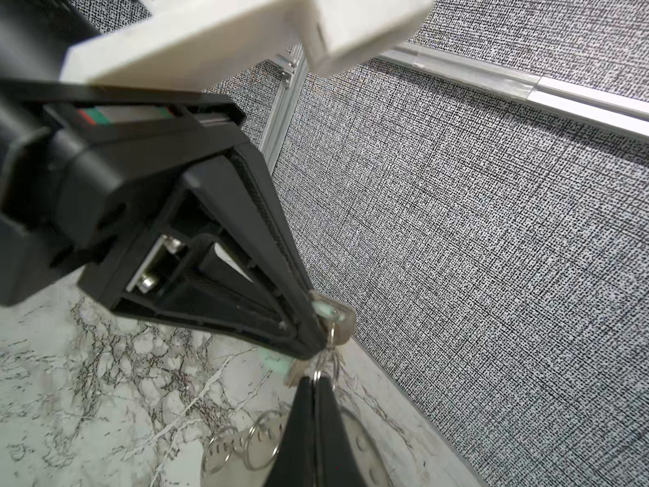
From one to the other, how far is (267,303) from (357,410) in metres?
0.373

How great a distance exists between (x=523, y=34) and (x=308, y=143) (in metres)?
0.431

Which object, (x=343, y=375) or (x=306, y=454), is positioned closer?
(x=306, y=454)

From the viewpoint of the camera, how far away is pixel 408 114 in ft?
1.687

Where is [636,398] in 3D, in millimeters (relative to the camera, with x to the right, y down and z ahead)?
(376, 174, 352)

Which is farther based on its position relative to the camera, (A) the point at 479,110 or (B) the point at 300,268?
(A) the point at 479,110

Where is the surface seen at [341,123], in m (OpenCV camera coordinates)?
(0.036, -0.252, 0.610)

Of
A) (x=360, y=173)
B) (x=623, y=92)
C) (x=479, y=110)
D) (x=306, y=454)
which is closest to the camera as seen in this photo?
(x=306, y=454)

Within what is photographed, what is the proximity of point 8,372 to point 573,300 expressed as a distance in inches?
25.90

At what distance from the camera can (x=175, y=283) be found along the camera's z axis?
105 millimetres

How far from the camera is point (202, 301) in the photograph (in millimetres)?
109

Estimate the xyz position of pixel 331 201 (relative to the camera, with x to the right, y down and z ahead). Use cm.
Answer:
(1.4, -9.3, 63.7)

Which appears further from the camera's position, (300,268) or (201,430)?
(201,430)

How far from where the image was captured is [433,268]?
0.498m

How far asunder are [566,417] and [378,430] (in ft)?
0.829

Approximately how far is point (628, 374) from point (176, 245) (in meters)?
0.520

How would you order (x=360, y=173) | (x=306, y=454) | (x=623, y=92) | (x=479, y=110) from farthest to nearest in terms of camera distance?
(x=360, y=173), (x=479, y=110), (x=623, y=92), (x=306, y=454)

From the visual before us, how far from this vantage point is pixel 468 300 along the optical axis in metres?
0.465

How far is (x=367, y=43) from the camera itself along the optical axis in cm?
6.4

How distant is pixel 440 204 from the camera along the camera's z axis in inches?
19.14

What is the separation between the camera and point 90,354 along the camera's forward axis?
1.034ft

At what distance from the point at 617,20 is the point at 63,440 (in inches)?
28.94

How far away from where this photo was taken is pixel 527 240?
1.353 feet
